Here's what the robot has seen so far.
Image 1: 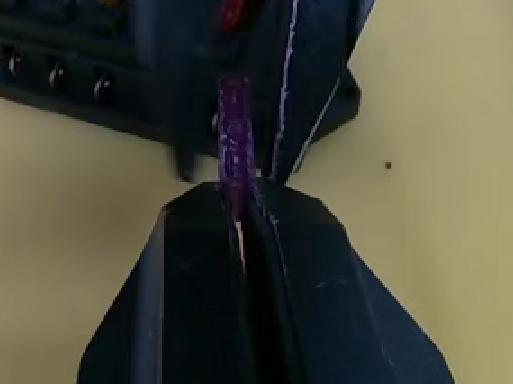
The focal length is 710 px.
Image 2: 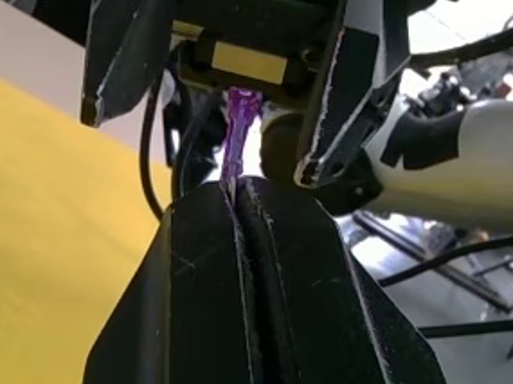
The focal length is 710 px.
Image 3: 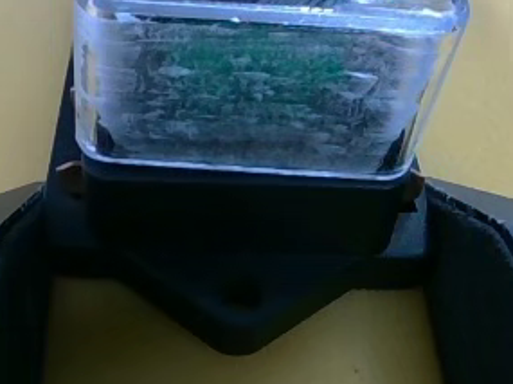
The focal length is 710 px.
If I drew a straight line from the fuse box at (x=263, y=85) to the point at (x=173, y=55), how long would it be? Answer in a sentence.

Taking depth into account, the fuse box at (x=263, y=85) and the point at (x=173, y=55) are 1.0 centimetres apart.

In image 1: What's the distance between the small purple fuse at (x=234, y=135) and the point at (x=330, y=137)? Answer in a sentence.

The direct distance between the small purple fuse at (x=234, y=135) and the point at (x=330, y=137) works out to 10.3 centimetres.

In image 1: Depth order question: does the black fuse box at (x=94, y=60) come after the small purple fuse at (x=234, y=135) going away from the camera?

Yes

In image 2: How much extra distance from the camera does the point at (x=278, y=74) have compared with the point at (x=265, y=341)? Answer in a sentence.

Behind the point at (x=265, y=341), at a greater camera distance, sits the point at (x=278, y=74), by 12.2 centimetres.

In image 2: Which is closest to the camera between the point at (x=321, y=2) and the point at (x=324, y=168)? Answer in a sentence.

Out of the point at (x=321, y=2) and the point at (x=324, y=168), closest to the camera is the point at (x=324, y=168).

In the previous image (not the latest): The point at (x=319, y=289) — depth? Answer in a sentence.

The z-distance from the camera to the point at (x=319, y=289) is 7.1 centimetres.

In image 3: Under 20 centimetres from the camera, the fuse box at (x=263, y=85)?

Yes

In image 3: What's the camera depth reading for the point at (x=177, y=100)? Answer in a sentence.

The point at (x=177, y=100) sits 7.4 centimetres from the camera.

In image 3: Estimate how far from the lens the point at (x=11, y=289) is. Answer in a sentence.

Measured from the camera, the point at (x=11, y=289) is 7.5 centimetres away.

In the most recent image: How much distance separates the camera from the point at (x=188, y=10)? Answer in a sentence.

The depth of the point at (x=188, y=10) is 6.7 centimetres.

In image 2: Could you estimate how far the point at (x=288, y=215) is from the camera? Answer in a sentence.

The point at (x=288, y=215) appears at a camera distance of 8.1 centimetres.

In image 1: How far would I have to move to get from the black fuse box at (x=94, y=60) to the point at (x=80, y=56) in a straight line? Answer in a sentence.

The straight-line distance between the black fuse box at (x=94, y=60) and the point at (x=80, y=56) is 0.5 centimetres.

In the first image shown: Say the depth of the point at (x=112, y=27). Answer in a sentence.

The camera's distance to the point at (x=112, y=27) comes out to 17.1 centimetres.

